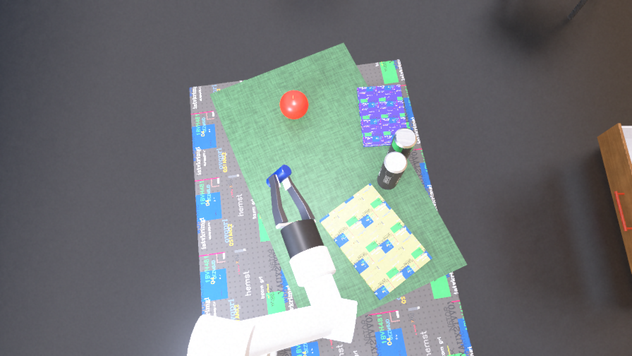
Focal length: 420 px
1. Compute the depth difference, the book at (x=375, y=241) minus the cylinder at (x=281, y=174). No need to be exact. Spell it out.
two hundred thirteen millimetres
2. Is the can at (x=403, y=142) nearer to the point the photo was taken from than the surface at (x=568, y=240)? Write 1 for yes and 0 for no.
1
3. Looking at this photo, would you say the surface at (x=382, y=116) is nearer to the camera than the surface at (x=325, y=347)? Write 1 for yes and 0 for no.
0
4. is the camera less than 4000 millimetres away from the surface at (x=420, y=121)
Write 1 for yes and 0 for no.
1
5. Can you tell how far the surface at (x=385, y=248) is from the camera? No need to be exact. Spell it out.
one thousand eleven millimetres
